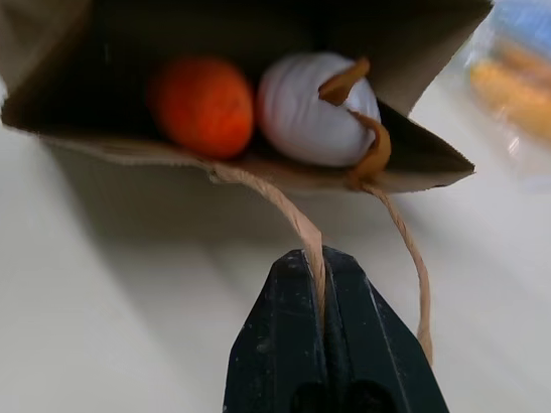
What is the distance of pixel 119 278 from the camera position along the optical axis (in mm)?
173

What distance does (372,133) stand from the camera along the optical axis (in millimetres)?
171

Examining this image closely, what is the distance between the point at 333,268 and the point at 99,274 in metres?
0.131

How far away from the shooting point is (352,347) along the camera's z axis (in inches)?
2.42

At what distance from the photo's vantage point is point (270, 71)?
183 millimetres

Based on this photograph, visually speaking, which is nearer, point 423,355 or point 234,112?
point 423,355

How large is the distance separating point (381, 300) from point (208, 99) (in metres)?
0.122

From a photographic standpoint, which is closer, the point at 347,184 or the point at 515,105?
the point at 347,184

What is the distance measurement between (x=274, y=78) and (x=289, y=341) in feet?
0.455

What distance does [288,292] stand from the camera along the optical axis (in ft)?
0.235

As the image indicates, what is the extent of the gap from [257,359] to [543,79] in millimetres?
411

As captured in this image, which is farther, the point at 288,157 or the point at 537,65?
the point at 537,65

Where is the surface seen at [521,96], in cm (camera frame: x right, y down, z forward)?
(22.1, -9.9, 35.9)

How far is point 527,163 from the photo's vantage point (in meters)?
0.325

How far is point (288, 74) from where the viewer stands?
17.4cm

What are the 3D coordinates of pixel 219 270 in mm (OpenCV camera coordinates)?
(-27, 30, 187)

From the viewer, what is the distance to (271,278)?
0.076 metres

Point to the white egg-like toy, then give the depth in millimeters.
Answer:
(317, 110), 168 millimeters
